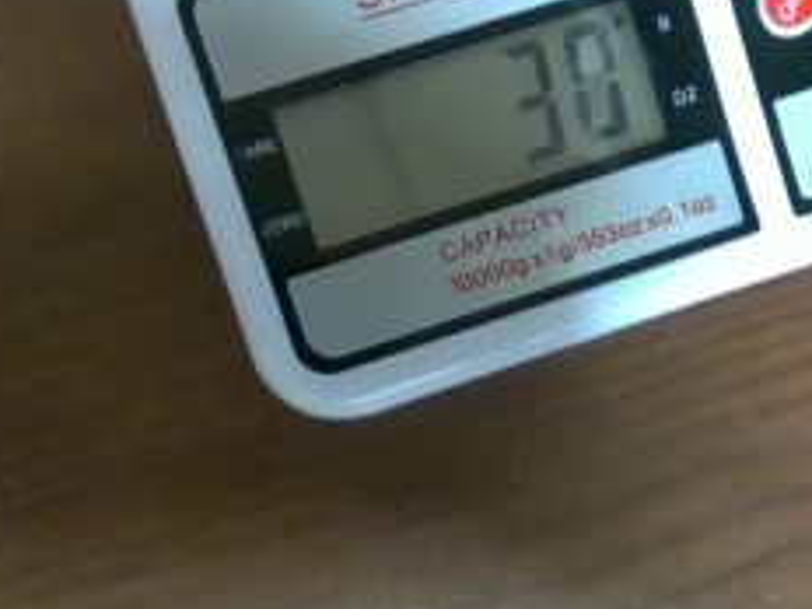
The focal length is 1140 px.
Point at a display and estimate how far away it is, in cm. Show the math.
Pixel: (526, 106)
Endpoints: (294, 180), (647, 66)
Apparent size = √((647 - 294)² + (180 - 66)²) = 371 px
Actual size ≈ 5.1 cm
Distance = focal length · actual size / apparent size = 1140 · 5.1 / 371 = 15.7 cm
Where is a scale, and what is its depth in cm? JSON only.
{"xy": [586, 61], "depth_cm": 15.7}
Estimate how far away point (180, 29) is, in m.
0.149
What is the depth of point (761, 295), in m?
0.176
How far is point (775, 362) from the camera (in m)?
0.176
